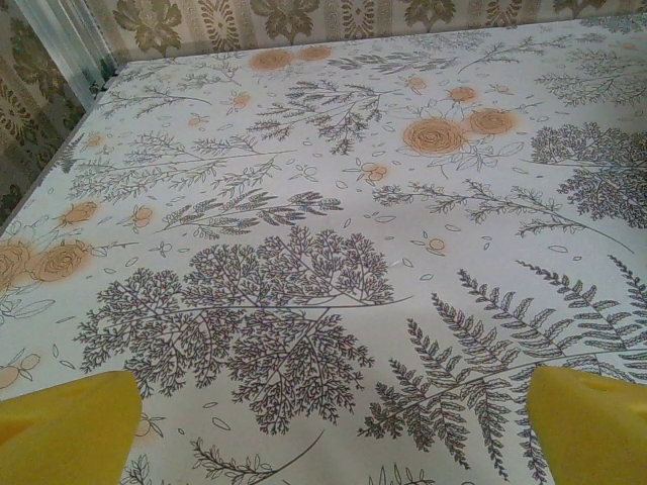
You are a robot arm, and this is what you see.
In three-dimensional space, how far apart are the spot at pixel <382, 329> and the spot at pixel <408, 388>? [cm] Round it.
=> The spot at pixel <408, 388> lies at a distance from the spot at pixel <382, 329> of about 3 centimetres.
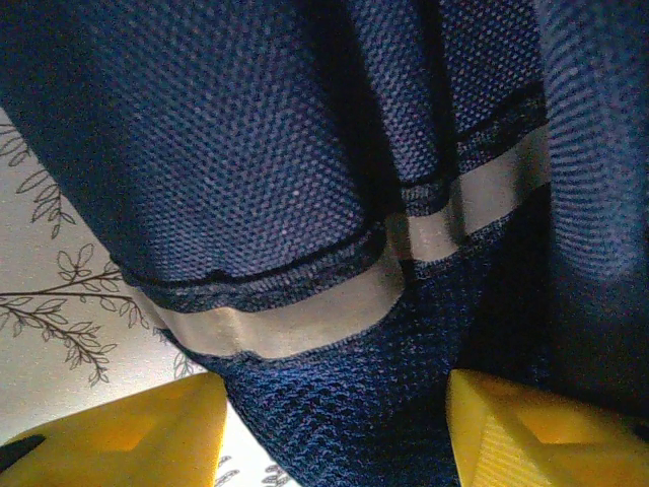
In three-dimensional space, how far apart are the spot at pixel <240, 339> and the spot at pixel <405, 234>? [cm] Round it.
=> The spot at pixel <405, 234> lies at a distance from the spot at pixel <240, 339> of about 4 centimetres.
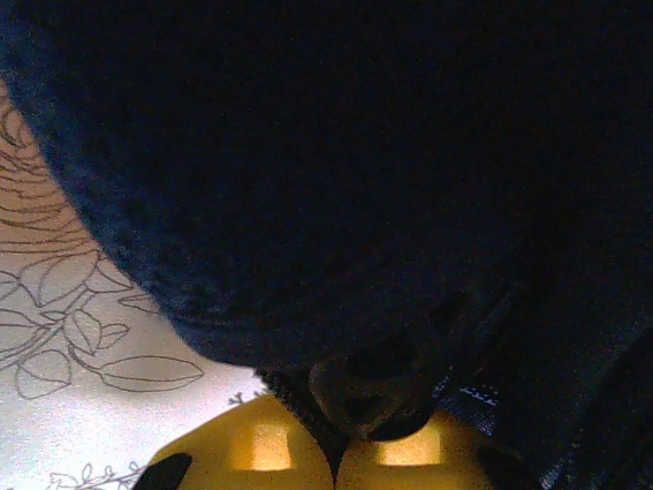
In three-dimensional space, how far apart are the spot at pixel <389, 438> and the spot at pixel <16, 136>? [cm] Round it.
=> The spot at pixel <16, 136> lies at a distance from the spot at pixel <389, 438> of about 7 centimetres.
